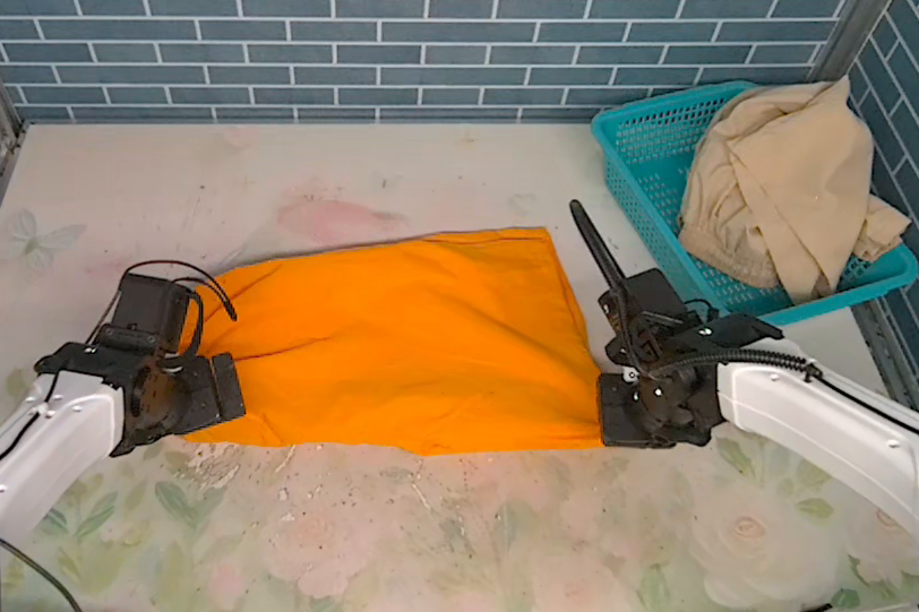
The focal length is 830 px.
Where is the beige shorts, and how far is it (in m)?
(780, 182), 1.023 m
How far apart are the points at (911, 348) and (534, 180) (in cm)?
51.4
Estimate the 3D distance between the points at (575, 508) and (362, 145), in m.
0.588
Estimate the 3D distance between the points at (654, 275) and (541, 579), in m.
0.338
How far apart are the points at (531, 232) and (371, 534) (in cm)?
44.5
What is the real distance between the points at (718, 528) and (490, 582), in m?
0.247
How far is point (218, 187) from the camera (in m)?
1.177
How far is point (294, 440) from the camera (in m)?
0.920
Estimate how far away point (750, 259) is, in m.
1.014
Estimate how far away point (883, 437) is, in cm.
51.1
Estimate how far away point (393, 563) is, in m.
0.848
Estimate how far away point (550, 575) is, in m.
0.839
